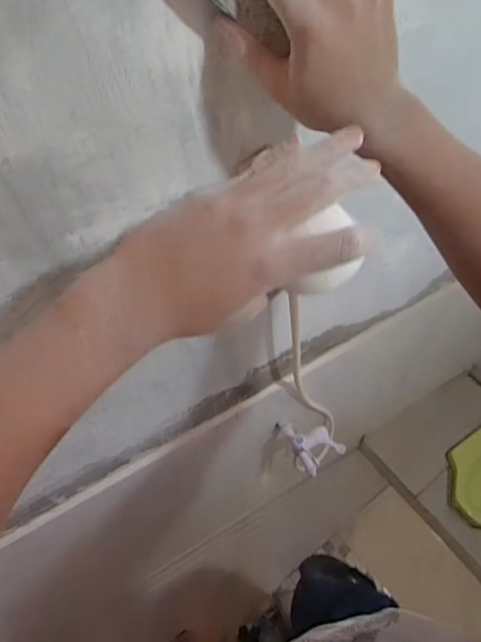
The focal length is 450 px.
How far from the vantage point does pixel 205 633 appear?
1.558 metres

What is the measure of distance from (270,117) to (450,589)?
75.65 inches

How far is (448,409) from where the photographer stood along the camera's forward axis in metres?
1.838

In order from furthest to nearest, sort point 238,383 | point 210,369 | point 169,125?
point 238,383 → point 210,369 → point 169,125

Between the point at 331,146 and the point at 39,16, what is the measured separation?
7.70 inches

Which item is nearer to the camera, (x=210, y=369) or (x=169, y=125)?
(x=169, y=125)

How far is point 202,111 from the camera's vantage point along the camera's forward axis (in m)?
0.384

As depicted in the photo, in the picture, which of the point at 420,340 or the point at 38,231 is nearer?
the point at 38,231

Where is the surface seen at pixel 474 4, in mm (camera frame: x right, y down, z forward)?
(236, -319, 454)

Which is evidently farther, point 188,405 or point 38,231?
point 188,405

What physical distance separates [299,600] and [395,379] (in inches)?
45.12

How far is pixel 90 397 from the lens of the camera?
0.252 m

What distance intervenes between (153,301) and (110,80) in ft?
0.605

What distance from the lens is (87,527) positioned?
1359mm

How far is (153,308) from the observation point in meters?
0.252

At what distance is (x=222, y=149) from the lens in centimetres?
42.2

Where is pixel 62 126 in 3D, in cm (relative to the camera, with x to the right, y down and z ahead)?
(-13.1, -14.3, 33.2)

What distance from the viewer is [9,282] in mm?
407

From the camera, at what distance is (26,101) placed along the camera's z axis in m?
0.307

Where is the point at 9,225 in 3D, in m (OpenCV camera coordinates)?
(-0.188, -0.078, 0.366)

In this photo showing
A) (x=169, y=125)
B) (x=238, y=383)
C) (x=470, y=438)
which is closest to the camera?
(x=169, y=125)

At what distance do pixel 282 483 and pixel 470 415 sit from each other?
811 millimetres

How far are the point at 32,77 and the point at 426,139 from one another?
0.277 m
